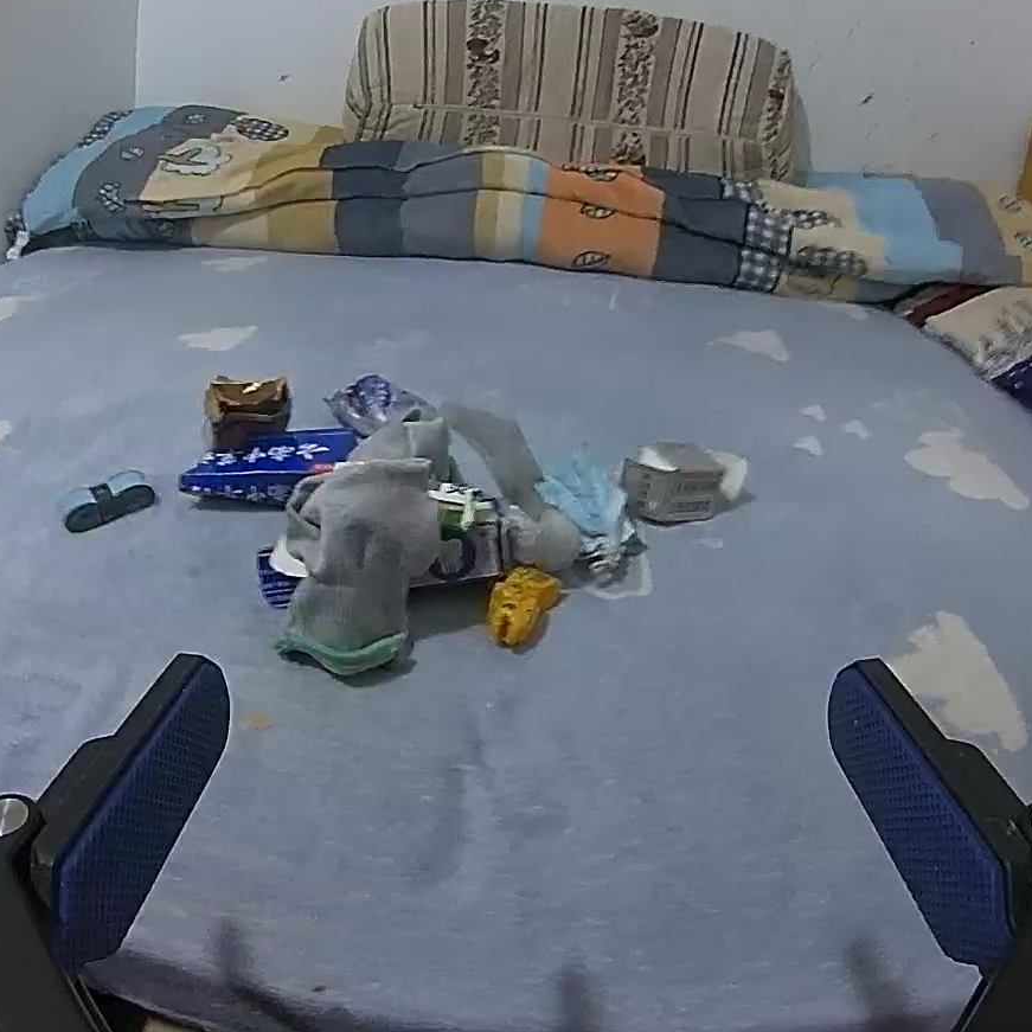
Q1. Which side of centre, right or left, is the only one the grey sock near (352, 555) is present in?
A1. left

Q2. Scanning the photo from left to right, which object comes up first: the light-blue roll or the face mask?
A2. the light-blue roll

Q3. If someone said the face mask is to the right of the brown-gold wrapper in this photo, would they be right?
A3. yes

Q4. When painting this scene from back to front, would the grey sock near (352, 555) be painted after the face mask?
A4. yes

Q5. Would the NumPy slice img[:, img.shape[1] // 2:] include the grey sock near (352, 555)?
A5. no

